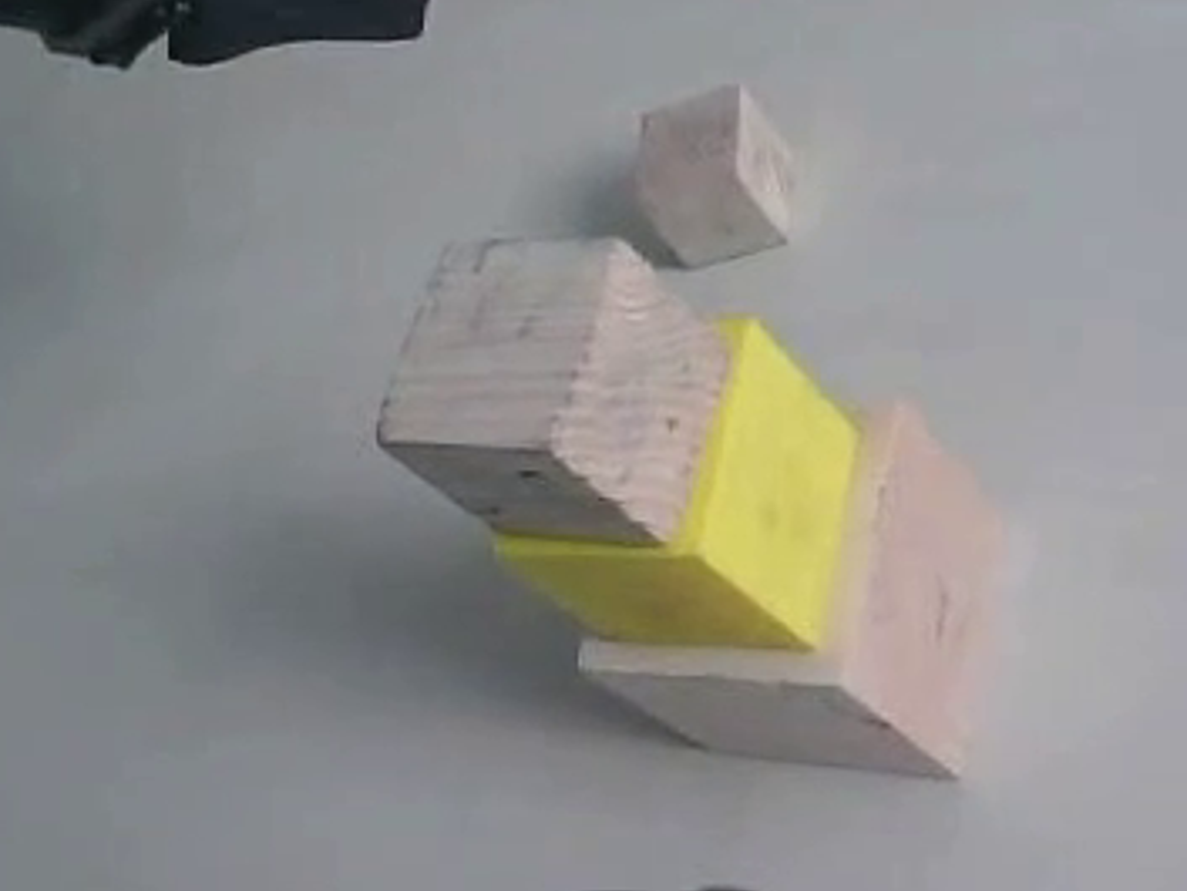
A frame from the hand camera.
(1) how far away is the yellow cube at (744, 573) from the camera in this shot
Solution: 14.6 in
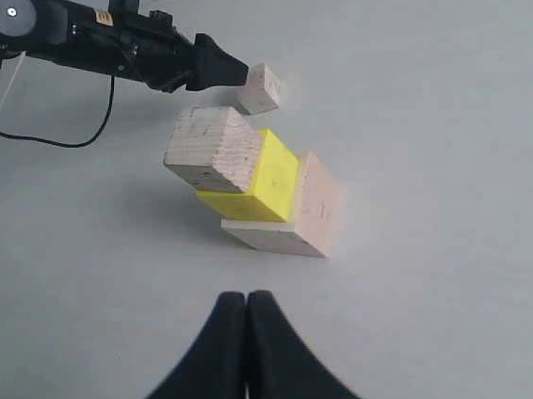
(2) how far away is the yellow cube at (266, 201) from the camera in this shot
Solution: 14.6 in
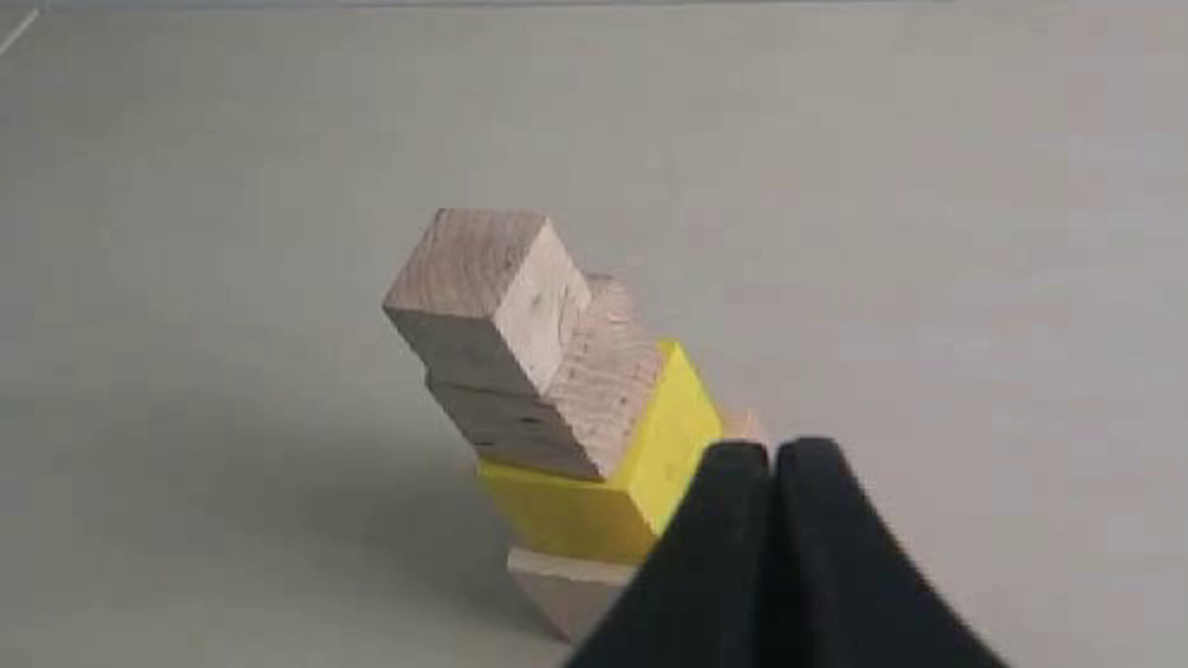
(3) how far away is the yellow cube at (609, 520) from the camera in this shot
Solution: 15.9 in
